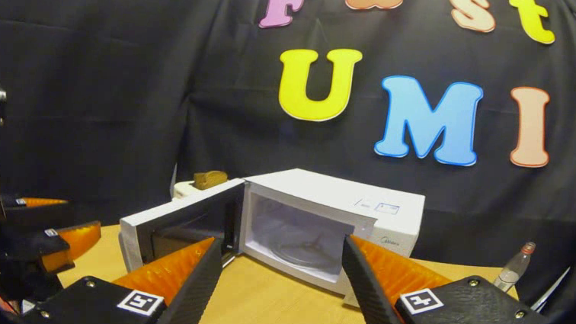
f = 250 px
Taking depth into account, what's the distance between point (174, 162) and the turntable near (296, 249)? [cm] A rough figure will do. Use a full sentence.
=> The segment joining point (174, 162) and the turntable near (296, 249) has a length of 84 centimetres.
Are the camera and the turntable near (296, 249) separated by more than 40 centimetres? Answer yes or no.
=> Yes.
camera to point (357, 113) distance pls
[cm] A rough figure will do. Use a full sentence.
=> From the lens, point (357, 113) is about 81 centimetres away.
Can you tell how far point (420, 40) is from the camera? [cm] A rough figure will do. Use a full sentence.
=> Point (420, 40) is at a depth of 67 centimetres.
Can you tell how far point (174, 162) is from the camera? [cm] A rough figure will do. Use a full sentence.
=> Judging by eye, point (174, 162) is 112 centimetres from the camera.
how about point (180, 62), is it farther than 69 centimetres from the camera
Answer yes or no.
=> Yes.
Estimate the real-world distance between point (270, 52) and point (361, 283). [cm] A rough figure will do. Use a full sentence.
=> The actual distance between point (270, 52) and point (361, 283) is close to 105 centimetres.
